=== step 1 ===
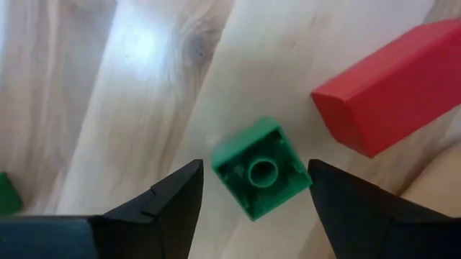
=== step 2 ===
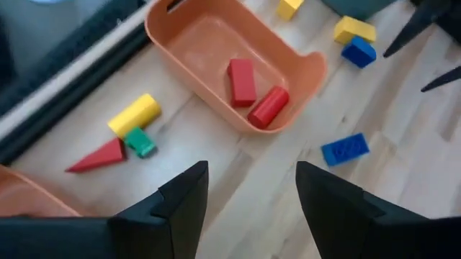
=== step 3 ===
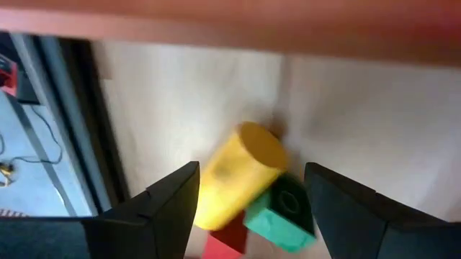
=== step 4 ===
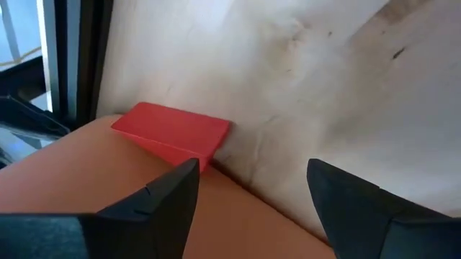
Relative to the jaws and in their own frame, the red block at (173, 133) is 0.043m left, 0.010m up and 0.026m forward.
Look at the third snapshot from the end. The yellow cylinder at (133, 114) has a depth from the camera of 0.279m.
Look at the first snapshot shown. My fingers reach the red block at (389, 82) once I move 0.051m right, 0.043m up and 0.006m back.
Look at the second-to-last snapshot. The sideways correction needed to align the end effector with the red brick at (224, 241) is 0.015m left.
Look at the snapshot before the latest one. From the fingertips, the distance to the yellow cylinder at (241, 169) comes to 0.010m.
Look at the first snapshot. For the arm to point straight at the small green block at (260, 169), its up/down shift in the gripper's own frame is 0.004m up.
